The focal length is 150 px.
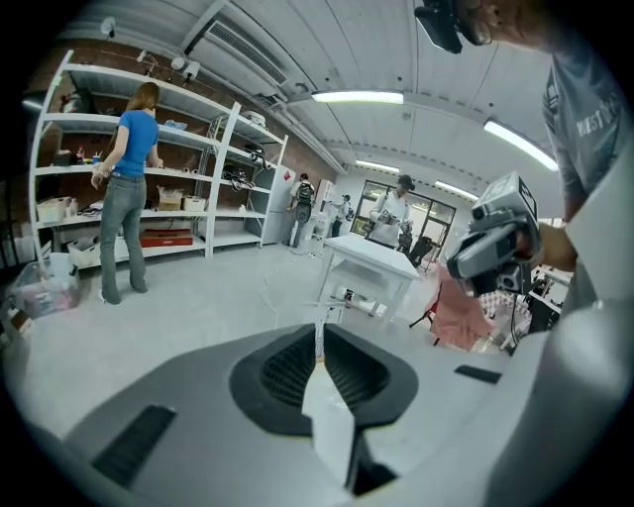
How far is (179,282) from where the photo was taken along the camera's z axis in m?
1.096

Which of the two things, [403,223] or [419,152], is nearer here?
[403,223]

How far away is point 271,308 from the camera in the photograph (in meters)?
1.258

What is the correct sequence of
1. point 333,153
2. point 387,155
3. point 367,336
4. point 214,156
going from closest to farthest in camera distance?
point 367,336 → point 214,156 → point 387,155 → point 333,153

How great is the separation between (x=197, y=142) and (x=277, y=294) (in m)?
1.874

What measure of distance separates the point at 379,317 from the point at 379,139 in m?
3.360

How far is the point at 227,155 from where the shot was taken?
171.8cm

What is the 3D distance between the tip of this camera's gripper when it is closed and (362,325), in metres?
1.501

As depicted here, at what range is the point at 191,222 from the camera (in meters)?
1.747

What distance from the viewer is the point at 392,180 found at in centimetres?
431.6

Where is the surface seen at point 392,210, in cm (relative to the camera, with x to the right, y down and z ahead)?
(84.6, -46.6, 155.7)

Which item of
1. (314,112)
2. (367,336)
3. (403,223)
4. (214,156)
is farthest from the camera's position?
(314,112)

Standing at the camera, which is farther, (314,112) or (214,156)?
(314,112)

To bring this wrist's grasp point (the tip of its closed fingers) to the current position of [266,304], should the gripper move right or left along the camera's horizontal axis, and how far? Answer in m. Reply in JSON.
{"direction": "left", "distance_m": 0.473}

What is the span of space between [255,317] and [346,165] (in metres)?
5.221

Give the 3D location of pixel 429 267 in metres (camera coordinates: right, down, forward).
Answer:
(3.765, 0.556, 4.353)

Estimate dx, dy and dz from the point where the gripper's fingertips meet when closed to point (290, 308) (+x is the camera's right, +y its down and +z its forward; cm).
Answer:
(-26.2, 48.0, 122.0)

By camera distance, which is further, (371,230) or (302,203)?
(302,203)

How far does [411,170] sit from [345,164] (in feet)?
7.197

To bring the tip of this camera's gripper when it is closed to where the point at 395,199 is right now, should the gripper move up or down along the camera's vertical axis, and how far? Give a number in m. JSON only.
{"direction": "up", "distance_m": 0.647}

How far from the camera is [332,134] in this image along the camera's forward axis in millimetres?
2993

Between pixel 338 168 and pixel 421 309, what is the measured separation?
445.3 centimetres

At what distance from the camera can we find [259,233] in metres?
2.442

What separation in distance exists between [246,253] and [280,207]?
106.2 centimetres

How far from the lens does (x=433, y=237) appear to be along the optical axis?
4.138m

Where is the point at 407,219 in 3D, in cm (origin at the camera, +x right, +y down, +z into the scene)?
(101.1, -36.3, 151.9)

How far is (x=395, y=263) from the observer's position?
83.5cm
